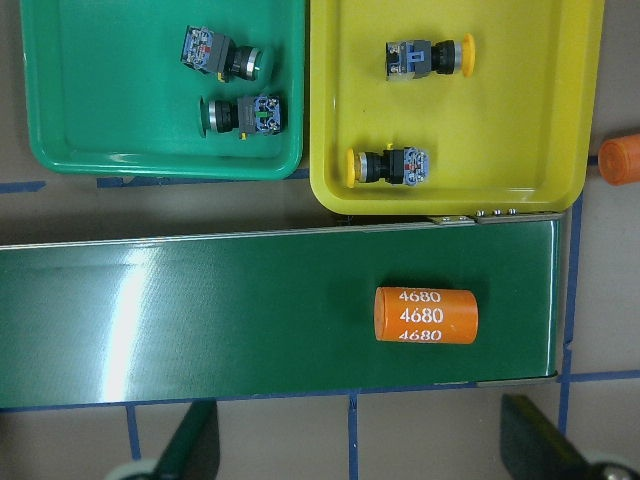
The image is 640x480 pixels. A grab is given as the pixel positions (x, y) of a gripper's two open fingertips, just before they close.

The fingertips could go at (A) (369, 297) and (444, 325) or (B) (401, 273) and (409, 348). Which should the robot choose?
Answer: B

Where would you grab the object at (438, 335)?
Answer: [[420, 347], [426, 277]]

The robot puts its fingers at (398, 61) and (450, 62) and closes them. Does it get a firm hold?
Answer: No

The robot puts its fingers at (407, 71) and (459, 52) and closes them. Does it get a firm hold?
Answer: No

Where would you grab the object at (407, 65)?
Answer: [[423, 34], [425, 89]]

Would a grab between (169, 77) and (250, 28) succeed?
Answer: Yes

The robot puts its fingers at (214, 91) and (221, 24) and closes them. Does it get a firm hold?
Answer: Yes

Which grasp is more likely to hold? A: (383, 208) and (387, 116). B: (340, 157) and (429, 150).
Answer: B

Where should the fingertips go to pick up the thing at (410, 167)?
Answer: [[340, 162], [430, 163]]

